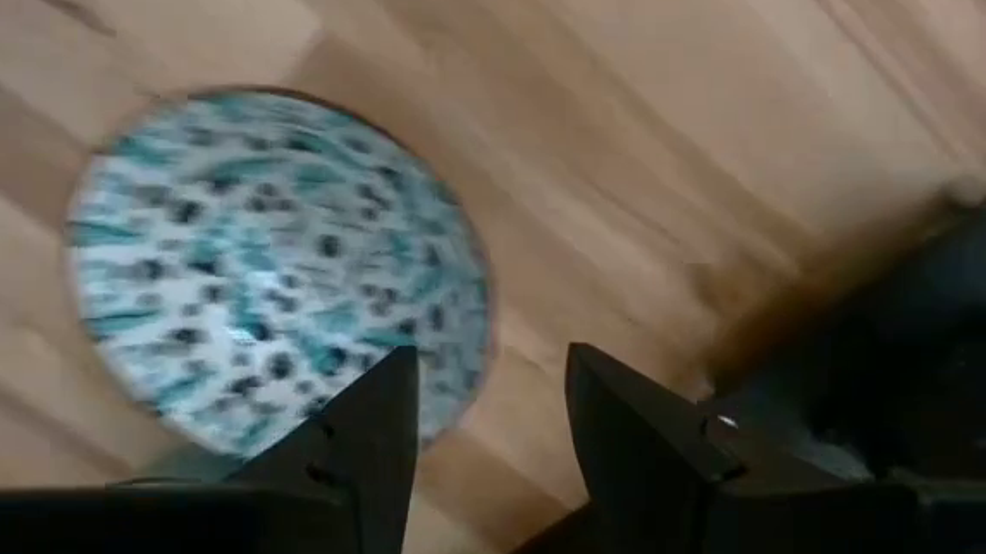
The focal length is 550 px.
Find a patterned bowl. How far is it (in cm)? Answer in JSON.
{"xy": [307, 226], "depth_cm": 20.5}
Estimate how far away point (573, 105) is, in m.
0.180
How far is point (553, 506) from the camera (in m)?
0.259
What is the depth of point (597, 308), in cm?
21.2
